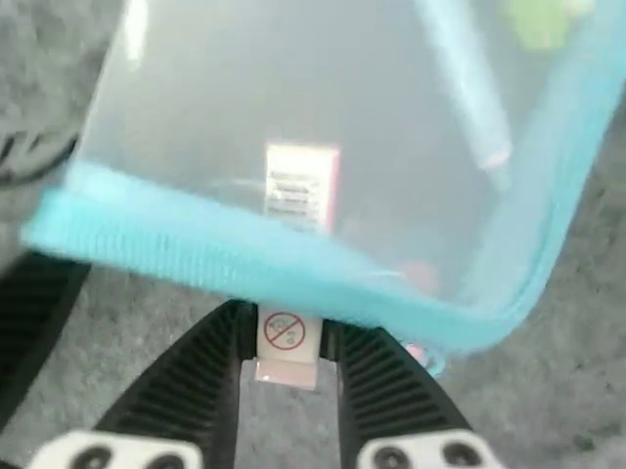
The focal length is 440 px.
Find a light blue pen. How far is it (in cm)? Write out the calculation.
Position in the image: (448, 19)
Edge pixels: (453, 97), (494, 81)
Span in pixels = sqrt((494 - 453)**2 + (97 - 81)**2) = 44 px
Real span ~ 1.7 cm
Distance from the camera = focal length * real span / span in pixels = 440 * 1.7 / 44 = 17.0 cm
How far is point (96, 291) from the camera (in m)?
0.194
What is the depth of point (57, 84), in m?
0.164
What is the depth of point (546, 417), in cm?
21.9
